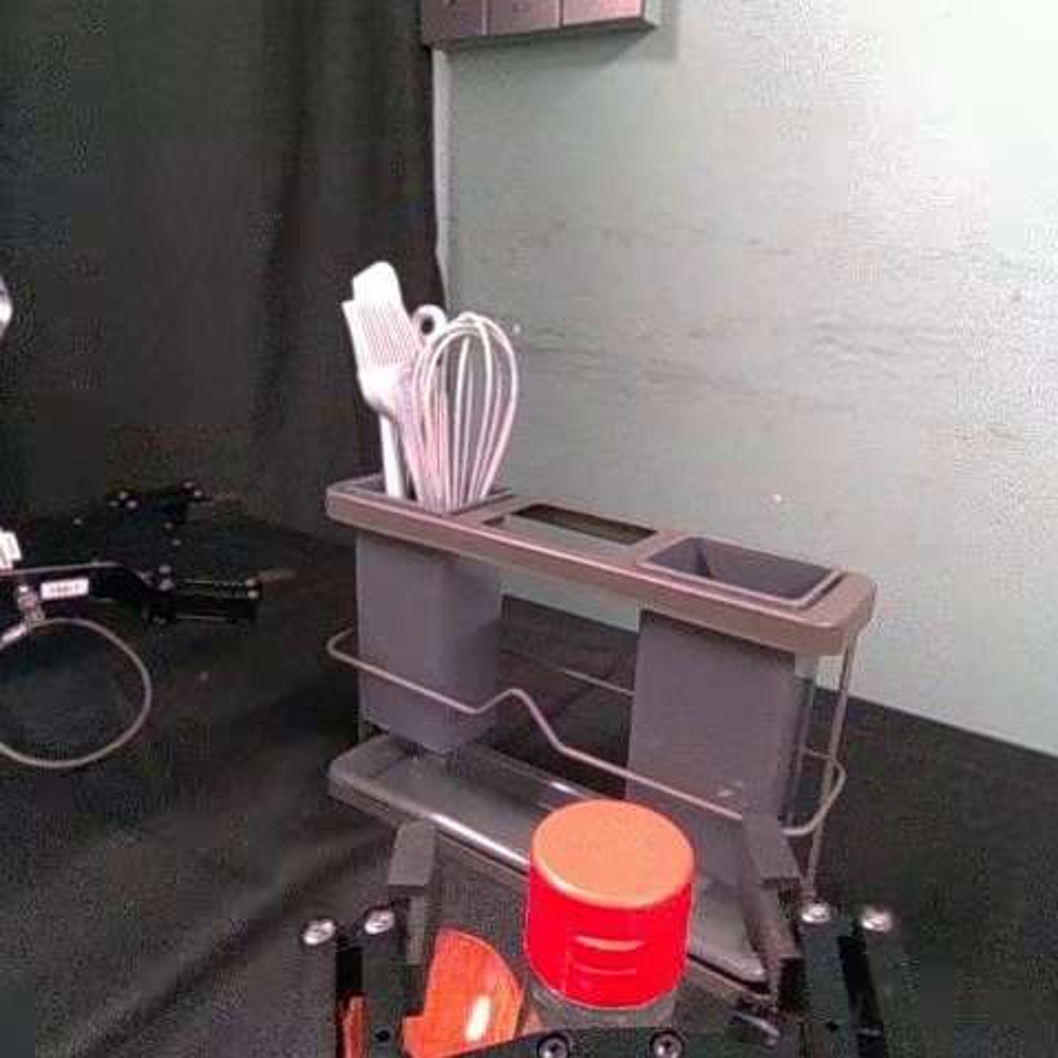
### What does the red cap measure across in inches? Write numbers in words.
One inch

